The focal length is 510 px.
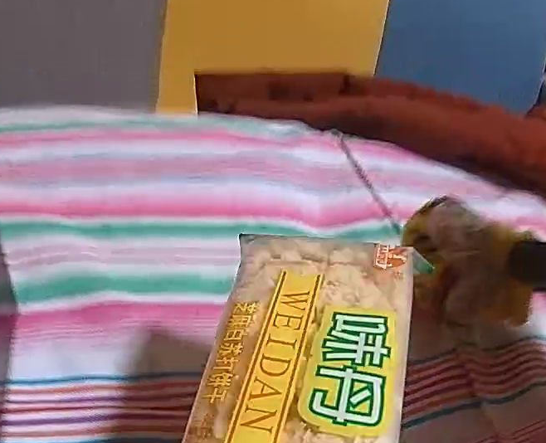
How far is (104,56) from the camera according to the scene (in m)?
0.837

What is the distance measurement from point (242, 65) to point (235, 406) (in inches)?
32.68

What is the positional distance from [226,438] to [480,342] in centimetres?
17.7

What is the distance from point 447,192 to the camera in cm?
37.2

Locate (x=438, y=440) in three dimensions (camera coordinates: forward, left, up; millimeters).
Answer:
(189, -70, -88)

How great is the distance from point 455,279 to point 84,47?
802 millimetres

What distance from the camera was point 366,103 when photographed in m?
0.432

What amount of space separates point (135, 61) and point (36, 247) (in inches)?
26.87

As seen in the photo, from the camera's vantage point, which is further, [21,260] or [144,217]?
[144,217]

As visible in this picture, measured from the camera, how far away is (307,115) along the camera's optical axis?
43.8 cm

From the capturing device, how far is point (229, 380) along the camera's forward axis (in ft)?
0.381

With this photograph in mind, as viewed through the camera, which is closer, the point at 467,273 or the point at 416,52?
the point at 467,273

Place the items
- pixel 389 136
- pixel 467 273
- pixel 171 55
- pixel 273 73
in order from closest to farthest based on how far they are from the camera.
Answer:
pixel 467 273, pixel 389 136, pixel 273 73, pixel 171 55

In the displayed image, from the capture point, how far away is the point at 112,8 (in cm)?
80.4

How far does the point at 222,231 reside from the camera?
0.279 metres

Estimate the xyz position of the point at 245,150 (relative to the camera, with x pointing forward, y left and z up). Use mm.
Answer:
(362, 20, 51)

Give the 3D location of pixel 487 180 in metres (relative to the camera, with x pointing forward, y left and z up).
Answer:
(0.408, -0.181, 0.041)

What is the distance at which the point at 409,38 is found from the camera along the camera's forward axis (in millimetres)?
886

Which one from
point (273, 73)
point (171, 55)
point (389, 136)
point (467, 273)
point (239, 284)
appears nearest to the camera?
point (239, 284)

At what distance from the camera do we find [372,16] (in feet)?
2.831

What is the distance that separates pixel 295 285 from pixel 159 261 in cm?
12.7

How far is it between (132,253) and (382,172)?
0.661ft

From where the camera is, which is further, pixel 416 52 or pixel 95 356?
pixel 416 52
